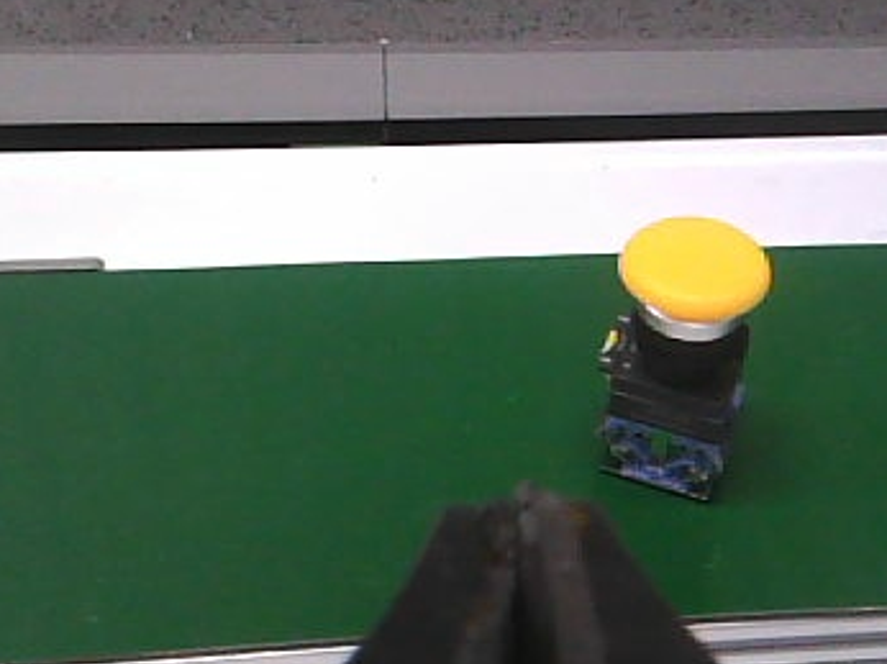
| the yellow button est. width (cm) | 4 |
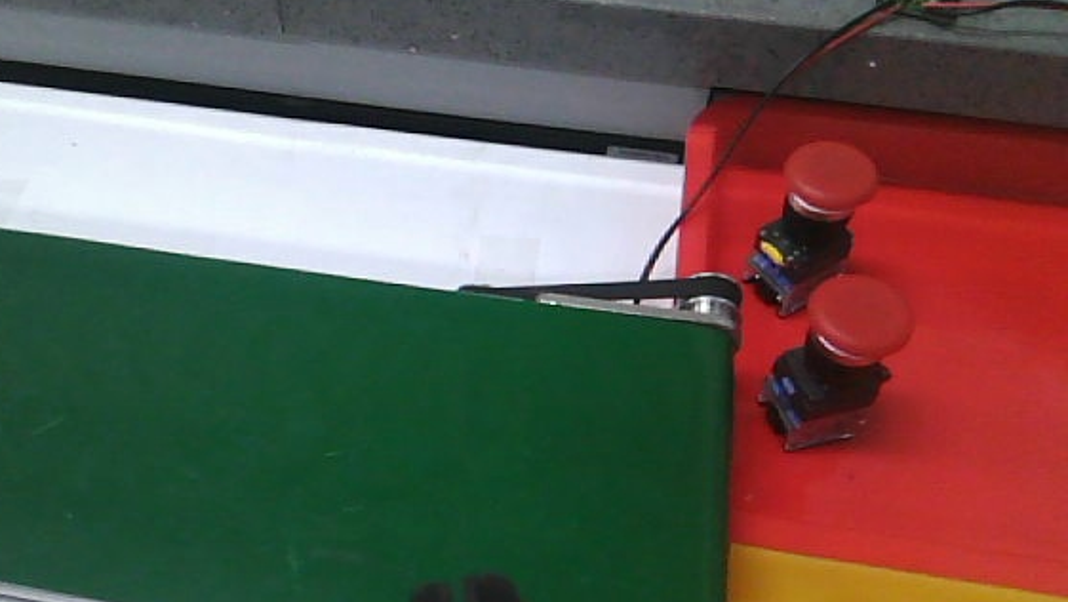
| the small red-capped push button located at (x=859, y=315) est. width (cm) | 4 |
